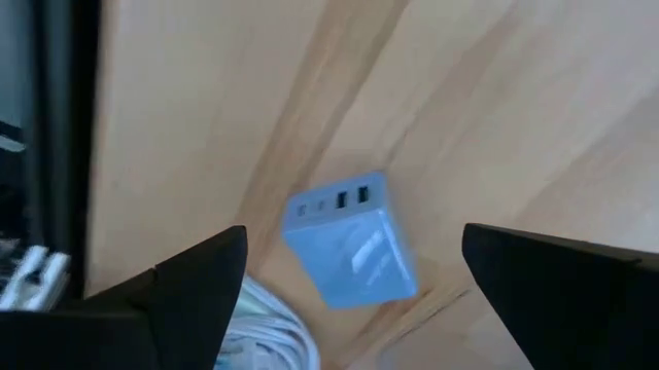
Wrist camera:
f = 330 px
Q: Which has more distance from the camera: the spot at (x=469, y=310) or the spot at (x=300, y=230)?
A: The spot at (x=469, y=310)
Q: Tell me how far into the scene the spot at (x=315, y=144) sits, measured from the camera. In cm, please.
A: 14.4cm
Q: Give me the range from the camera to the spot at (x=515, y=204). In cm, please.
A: 15.4cm
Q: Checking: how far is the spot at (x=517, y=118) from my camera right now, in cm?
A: 13.1cm
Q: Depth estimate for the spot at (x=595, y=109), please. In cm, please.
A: 12.6cm
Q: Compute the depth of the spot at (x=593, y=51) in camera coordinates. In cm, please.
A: 11.5cm
